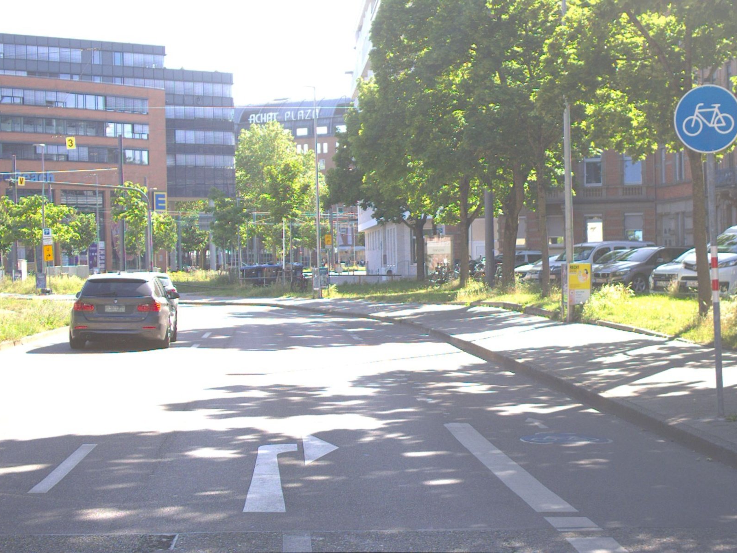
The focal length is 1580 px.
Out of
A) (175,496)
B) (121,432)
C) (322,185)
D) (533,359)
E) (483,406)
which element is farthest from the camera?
(322,185)

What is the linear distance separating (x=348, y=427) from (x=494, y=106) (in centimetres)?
2583

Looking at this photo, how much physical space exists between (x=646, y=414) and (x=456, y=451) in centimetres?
274

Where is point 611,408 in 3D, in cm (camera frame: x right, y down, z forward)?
(259, 140, 1686)

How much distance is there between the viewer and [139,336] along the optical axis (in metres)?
27.9

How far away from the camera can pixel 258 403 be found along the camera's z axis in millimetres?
17959

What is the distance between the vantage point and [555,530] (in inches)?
363

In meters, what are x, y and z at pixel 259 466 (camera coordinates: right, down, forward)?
(-0.86, 1.48, 12.38)

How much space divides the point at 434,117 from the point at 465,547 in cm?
3622

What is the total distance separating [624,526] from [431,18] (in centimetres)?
3589

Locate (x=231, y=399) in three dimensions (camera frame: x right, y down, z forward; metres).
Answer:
(-1.62, 1.44, 18.61)

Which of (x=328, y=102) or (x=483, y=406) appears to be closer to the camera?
(x=483, y=406)

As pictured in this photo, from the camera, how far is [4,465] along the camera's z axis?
1231 centimetres

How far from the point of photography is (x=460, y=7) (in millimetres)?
43091

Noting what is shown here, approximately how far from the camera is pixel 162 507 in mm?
10080

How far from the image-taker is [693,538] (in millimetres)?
8970

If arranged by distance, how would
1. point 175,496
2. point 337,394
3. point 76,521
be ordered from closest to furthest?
point 76,521 → point 175,496 → point 337,394

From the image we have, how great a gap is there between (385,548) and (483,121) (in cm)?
3239

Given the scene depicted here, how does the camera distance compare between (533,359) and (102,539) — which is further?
(533,359)

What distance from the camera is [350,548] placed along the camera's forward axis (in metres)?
8.58

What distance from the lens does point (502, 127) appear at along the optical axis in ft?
132

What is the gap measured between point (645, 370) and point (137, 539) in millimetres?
12203

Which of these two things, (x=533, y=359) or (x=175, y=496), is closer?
(x=175, y=496)
